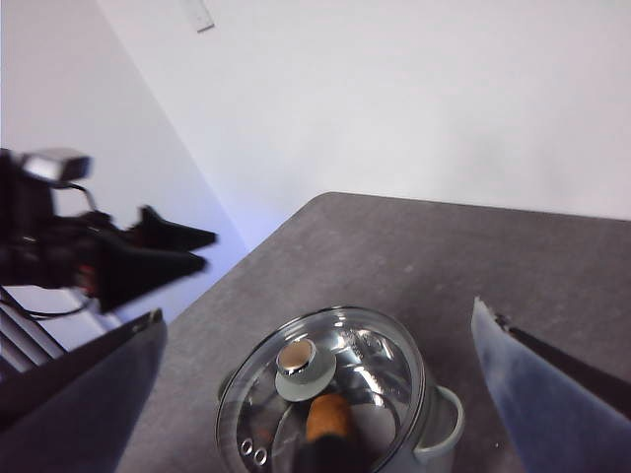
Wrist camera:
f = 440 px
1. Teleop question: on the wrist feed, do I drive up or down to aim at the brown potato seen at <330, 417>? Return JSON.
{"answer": "down"}
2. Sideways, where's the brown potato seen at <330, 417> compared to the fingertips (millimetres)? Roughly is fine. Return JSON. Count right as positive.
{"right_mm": 9}
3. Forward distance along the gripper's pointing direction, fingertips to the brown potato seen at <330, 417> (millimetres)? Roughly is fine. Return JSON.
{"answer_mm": 260}
